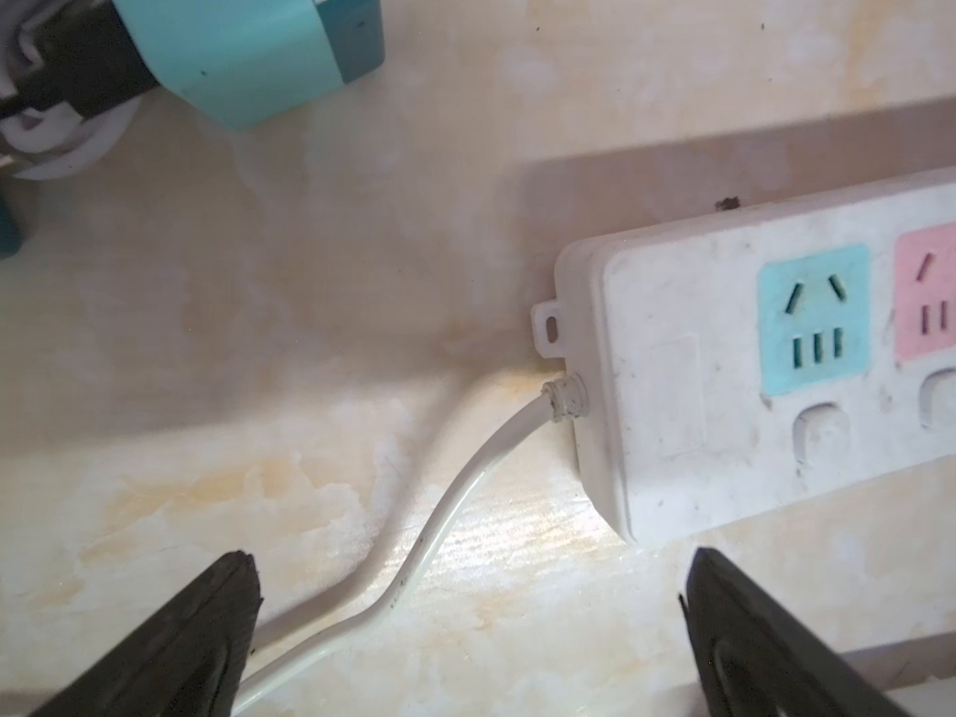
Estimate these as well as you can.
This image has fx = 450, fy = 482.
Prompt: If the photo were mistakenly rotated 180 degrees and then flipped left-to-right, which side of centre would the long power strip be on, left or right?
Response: right

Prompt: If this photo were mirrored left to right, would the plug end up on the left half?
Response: no

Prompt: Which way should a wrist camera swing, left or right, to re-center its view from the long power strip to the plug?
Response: left

